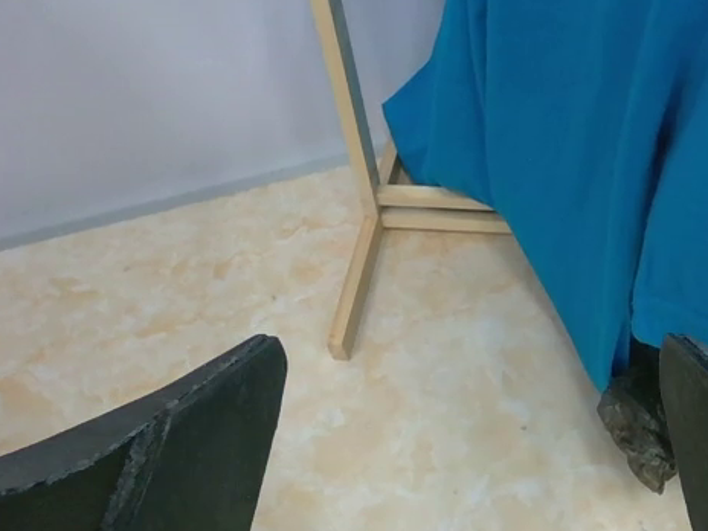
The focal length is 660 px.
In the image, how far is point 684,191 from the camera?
8.39 inches

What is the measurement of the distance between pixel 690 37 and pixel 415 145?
381mm

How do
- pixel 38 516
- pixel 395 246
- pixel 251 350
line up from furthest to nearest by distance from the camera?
pixel 395 246 → pixel 251 350 → pixel 38 516

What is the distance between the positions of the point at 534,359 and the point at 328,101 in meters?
0.308

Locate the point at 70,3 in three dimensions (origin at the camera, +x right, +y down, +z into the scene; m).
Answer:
(-0.206, -0.194, 0.530)

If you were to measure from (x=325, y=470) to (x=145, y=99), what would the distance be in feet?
1.145

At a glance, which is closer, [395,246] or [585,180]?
[585,180]

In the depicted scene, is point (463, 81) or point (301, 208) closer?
point (463, 81)

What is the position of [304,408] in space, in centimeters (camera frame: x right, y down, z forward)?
(-3.3, 10.2, 48.4)

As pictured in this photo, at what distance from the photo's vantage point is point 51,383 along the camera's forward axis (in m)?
0.545

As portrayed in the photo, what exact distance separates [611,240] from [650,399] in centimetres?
10.3

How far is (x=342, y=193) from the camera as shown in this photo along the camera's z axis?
617mm

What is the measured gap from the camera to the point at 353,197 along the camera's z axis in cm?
61.0

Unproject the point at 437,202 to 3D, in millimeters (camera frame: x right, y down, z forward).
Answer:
(70, -52, 541)

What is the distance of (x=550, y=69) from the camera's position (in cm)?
32.0

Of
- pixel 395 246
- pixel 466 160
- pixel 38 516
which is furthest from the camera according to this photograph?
pixel 395 246

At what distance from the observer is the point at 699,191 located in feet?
0.673

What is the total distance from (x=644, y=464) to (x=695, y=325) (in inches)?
5.43

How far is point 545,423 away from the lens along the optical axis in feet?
1.428

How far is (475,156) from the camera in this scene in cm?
46.8

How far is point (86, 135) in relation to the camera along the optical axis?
612mm

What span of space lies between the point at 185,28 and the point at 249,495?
492mm

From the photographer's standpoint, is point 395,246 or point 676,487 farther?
point 395,246
